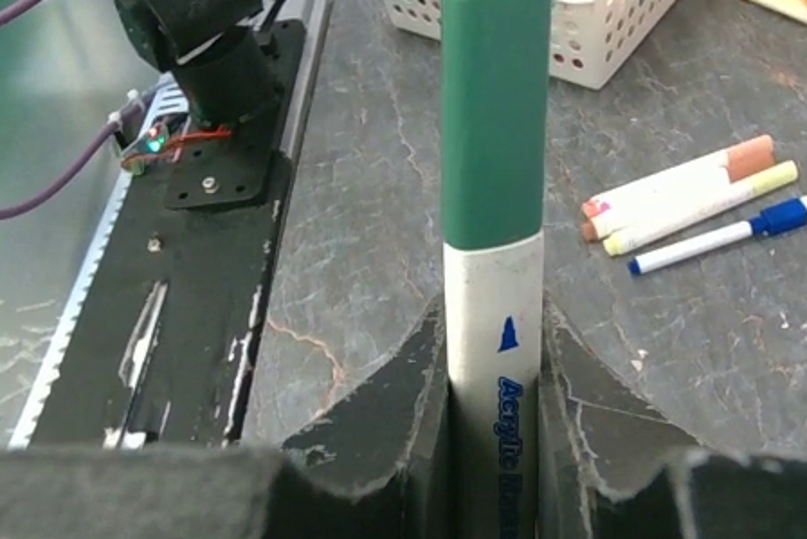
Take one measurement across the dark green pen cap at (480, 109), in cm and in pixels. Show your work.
True size ~ 1.1 cm
Edge pixels: (442, 109), (546, 109)
Size in pixels = 546 - 442 = 104 px
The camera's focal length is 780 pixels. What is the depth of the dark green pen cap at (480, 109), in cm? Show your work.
Distance from the camera = focal length * true size / size in pixels = 780 * 1.1 / 104 = 8.3 cm
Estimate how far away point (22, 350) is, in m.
0.460
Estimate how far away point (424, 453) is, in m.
0.077
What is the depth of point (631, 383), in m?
0.391
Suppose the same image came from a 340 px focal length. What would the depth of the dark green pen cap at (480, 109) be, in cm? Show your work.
Distance from the camera = focal length * true size / size in pixels = 340 * 1.1 / 104 = 3.6 cm
